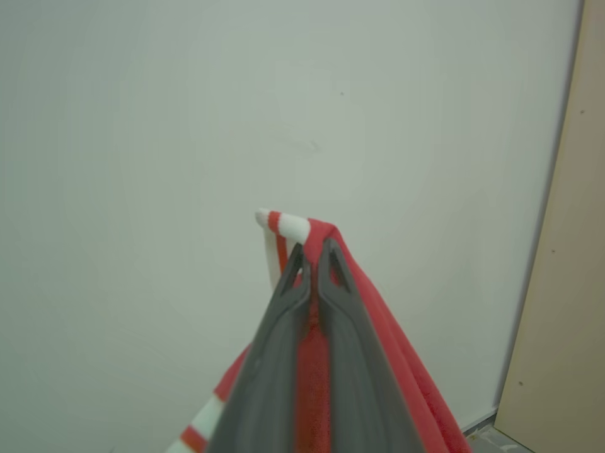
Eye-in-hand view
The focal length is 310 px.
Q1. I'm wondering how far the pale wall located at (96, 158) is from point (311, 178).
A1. 30.9 centimetres

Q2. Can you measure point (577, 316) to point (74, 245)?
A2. 111.8 centimetres

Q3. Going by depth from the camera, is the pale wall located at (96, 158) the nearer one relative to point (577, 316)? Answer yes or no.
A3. yes

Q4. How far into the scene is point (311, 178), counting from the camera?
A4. 52.6 centimetres

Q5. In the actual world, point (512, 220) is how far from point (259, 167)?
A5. 75.3 centimetres

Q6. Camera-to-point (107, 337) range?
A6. 41.5 centimetres

